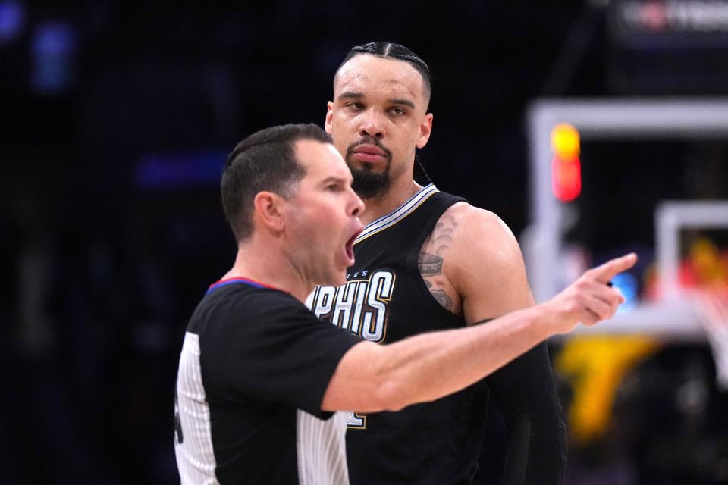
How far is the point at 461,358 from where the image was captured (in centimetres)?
507

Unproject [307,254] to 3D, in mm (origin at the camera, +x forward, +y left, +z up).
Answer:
(5695, 142, -29)

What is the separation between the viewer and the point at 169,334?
2611 centimetres

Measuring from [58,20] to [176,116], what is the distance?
8.63 feet

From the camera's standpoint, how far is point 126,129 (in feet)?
96.0

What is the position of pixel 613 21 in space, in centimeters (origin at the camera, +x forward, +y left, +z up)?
(1742, -191, 169)

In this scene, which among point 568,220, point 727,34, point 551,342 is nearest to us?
point 727,34

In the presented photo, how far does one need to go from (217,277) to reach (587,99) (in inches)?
215

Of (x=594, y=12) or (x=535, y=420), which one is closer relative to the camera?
(x=535, y=420)

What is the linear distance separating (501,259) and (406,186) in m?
0.66

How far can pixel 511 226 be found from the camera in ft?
94.3

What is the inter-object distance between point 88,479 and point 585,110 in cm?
832

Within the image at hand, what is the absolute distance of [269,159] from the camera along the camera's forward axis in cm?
573

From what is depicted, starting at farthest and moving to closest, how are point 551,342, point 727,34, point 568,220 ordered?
point 551,342, point 568,220, point 727,34

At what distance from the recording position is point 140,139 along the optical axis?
29.4 m

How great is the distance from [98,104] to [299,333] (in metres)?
24.5

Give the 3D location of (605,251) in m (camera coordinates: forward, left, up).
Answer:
(28.78, -3.06, -0.11)

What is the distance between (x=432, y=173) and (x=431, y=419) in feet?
76.8

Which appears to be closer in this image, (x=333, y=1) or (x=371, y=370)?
(x=371, y=370)

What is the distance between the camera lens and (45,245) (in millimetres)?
32531

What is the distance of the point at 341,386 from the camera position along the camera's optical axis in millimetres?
5145

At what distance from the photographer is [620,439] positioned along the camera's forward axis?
2191cm

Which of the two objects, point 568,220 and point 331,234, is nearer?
point 331,234
